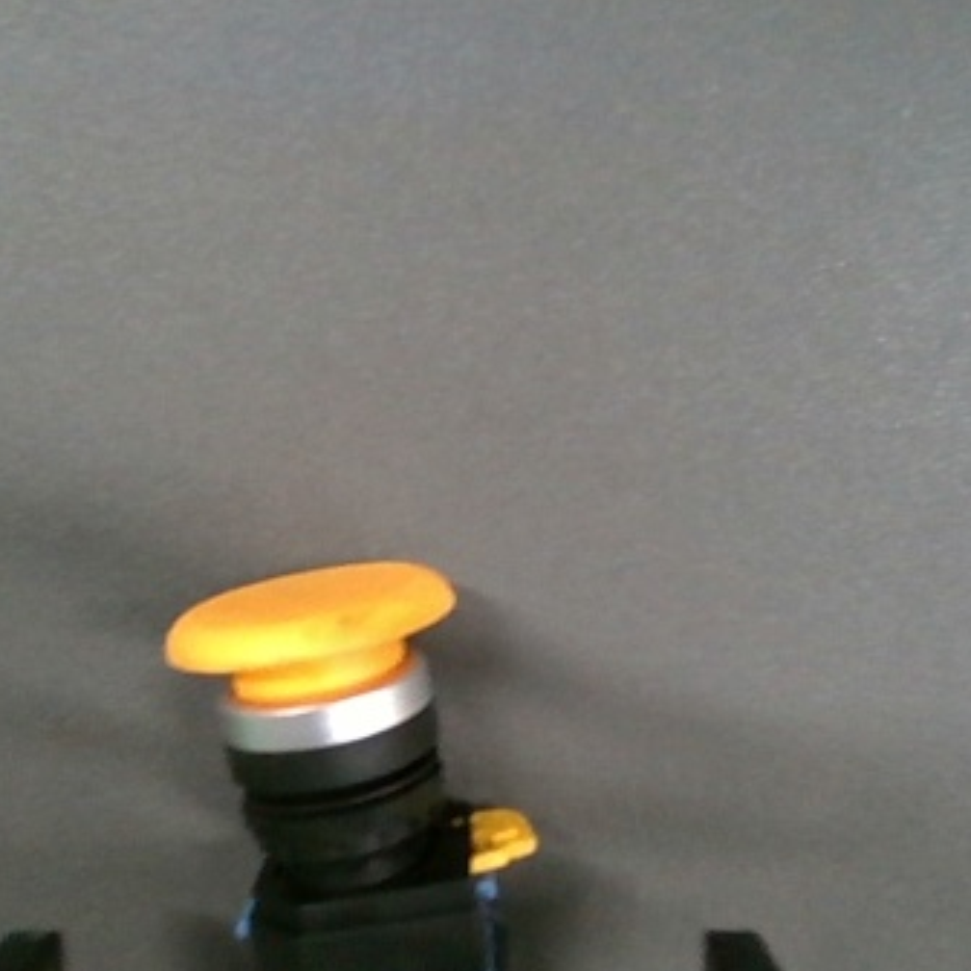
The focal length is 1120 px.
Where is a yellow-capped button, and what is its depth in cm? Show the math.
Location: (316, 634)
Opposite edges: (174, 665), (451, 609)
Apparent size = sqrt((451 - 174)^2 + (665 - 609)^2) = 283 px
True size: about 3.8 cm
Distance from the camera = focal length * true size / apparent size = 1120 * 3.8 / 283 = 15.0 cm
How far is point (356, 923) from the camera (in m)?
0.151
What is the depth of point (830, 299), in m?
0.167
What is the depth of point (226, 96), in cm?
16.4
